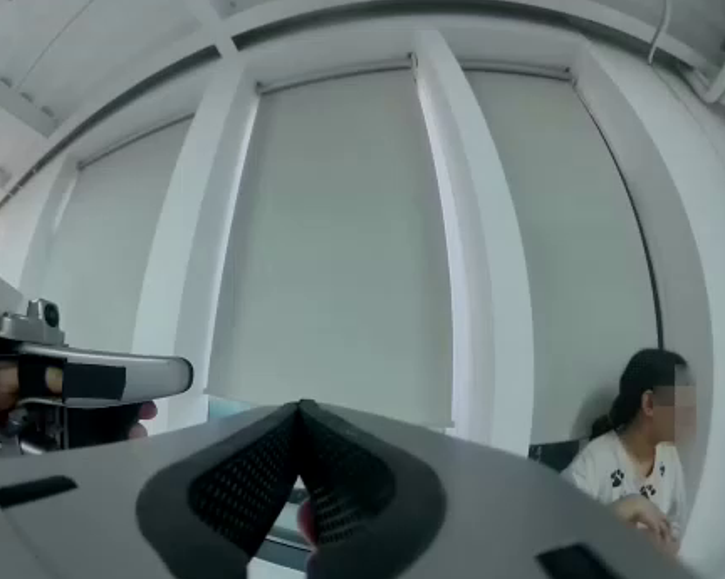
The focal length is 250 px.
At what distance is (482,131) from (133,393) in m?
0.838

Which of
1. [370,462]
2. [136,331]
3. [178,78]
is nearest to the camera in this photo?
[370,462]

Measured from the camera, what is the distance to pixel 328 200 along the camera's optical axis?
80.5 centimetres

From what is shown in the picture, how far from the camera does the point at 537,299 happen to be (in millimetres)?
689

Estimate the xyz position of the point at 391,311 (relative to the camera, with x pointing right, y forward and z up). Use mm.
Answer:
(81, 712, -60)

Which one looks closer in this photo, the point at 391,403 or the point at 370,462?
the point at 370,462

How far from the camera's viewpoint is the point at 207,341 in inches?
27.65

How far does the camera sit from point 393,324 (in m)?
0.703

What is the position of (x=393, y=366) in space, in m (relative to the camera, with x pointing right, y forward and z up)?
(0.086, 0.677, -0.205)

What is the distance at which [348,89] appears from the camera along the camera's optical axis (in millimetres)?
931

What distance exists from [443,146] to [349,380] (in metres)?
0.792

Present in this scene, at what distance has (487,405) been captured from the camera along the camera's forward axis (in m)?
0.499

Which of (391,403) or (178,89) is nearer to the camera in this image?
(391,403)

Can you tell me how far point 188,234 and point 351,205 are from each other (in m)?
0.523

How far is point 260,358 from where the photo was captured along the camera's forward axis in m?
0.698

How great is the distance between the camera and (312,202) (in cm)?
80.9

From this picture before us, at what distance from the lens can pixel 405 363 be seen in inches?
26.70

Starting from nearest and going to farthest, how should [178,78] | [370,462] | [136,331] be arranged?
[370,462] → [136,331] → [178,78]

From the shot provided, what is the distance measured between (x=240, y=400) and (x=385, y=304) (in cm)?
51.6

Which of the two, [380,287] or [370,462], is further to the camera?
[380,287]

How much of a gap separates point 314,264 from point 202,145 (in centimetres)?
62.6

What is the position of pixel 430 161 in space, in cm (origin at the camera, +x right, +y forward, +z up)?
(24.4, 81.6, 42.7)

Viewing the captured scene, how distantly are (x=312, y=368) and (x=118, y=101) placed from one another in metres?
1.890
